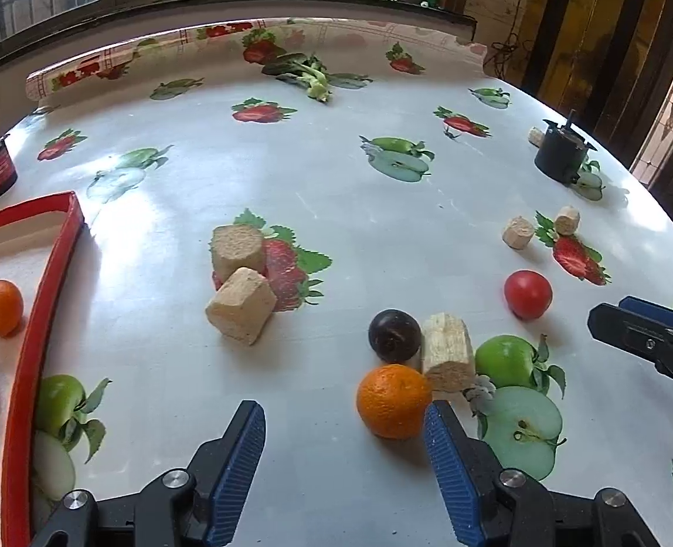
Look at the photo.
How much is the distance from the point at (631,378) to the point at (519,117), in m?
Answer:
0.470
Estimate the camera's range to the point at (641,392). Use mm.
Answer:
185
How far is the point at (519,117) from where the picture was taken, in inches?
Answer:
20.0
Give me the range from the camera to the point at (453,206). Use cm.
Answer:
29.7
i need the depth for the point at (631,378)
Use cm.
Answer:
19.3
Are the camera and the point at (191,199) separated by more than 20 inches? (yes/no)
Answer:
no
